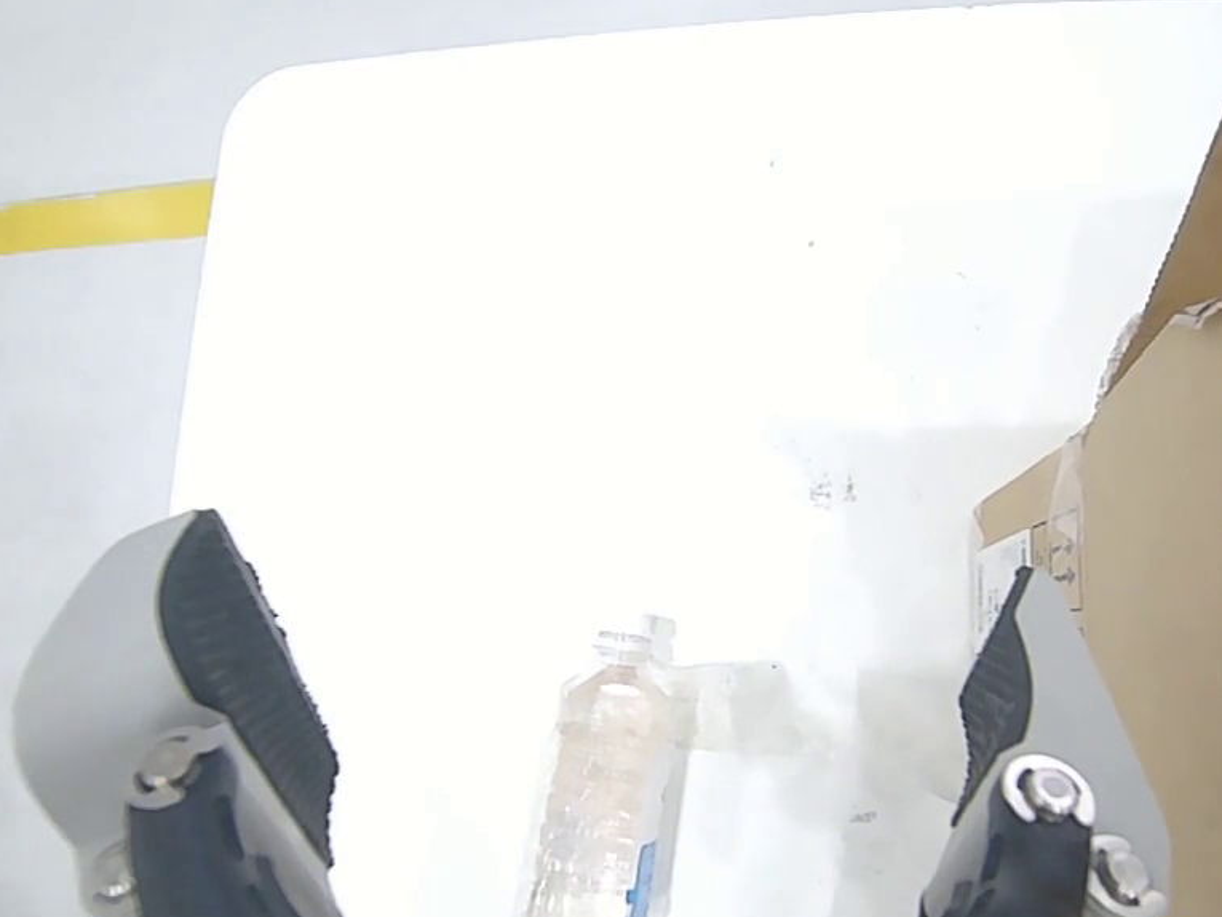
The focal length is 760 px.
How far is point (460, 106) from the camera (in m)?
0.47
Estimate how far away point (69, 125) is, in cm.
130.7
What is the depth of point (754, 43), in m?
0.44
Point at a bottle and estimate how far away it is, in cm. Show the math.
Position in the image: (595, 857)
Opposite edges: (544, 793), (663, 818)
Apparent span = sqrt((663 - 544)^2 + (818 - 793)^2) = 122 px
Actual span ≈ 6.6 cm
Depth = focal length * actual span / apparent span = 760 * 6.6 / 122 = 41.1 cm
